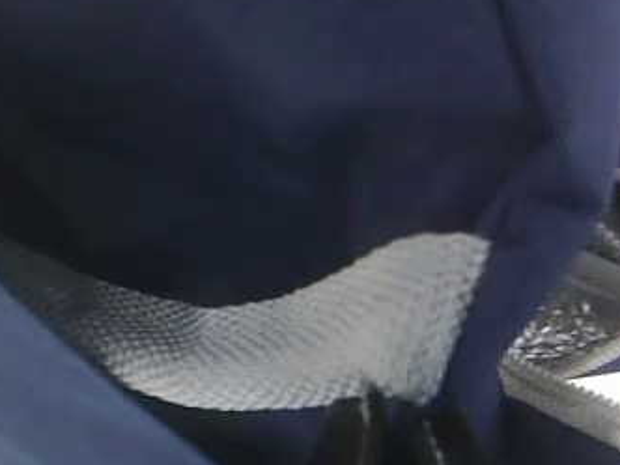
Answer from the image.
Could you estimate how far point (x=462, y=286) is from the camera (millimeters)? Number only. 108
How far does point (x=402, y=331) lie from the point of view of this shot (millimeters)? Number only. 111
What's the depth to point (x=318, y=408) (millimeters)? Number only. 117
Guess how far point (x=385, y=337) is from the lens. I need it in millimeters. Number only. 112
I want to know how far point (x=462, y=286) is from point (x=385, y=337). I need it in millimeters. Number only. 12
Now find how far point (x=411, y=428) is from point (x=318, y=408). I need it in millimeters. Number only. 15
